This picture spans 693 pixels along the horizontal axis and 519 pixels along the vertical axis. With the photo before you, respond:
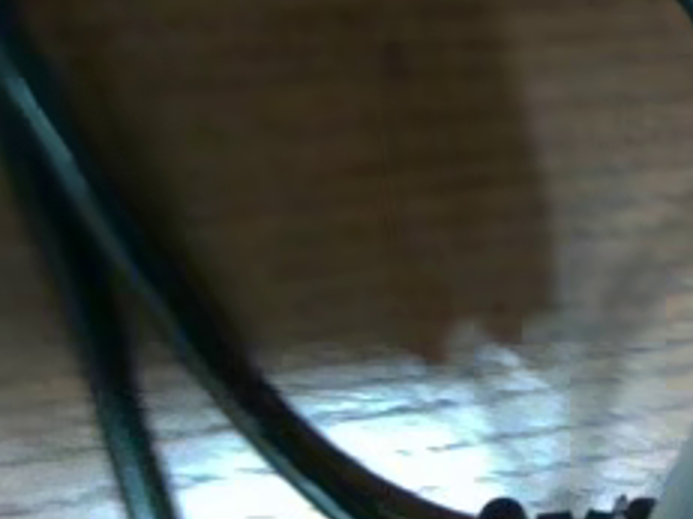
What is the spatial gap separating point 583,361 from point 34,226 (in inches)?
2.43

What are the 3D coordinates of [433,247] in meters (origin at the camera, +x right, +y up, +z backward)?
(0.010, 0.001, -0.111)

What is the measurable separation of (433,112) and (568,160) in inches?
0.65

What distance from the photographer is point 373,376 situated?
4.55 inches

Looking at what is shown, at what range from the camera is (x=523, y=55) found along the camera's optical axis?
105mm

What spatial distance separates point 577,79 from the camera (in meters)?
0.106

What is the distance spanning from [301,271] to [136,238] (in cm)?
1.7

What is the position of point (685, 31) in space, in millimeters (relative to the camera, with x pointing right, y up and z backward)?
(38, 26, -105)

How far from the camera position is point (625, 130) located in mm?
108

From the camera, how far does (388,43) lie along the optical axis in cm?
10.4

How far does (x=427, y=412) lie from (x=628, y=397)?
0.082ft

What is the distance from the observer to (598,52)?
105mm

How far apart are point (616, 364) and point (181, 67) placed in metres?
0.060

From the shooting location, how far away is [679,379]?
4.62 inches

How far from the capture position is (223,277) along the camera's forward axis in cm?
11.1

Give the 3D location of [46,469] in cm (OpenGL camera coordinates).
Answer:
(-3.1, -2.3, -11.7)

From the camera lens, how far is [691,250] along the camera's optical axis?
113 mm

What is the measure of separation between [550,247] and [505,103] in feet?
0.058
